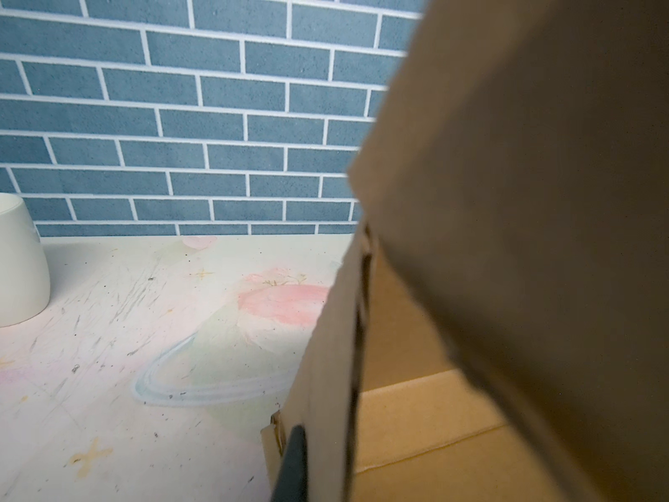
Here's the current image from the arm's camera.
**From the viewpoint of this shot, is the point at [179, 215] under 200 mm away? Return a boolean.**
False

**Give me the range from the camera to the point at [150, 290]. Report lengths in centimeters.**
31.5 cm.

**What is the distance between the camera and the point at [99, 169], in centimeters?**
40.7 cm.

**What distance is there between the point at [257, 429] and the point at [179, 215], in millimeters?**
391 mm.

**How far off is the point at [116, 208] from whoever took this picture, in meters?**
0.436 m.

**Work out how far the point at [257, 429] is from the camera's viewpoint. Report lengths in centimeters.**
19.5 cm.

